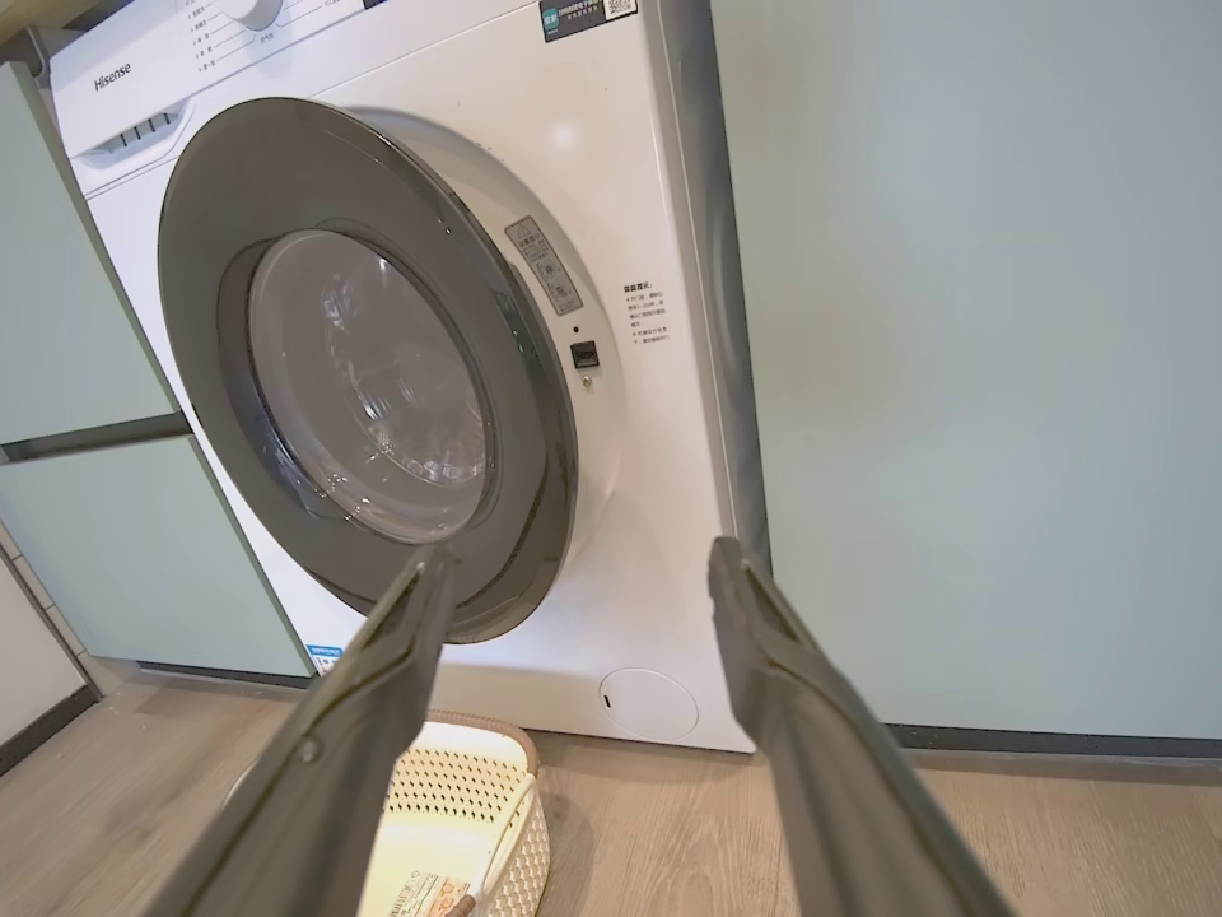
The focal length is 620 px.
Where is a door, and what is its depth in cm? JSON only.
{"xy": [210, 254], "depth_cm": 58.6}
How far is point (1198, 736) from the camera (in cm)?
52.3
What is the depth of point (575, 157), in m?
0.459
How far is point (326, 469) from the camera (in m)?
0.710
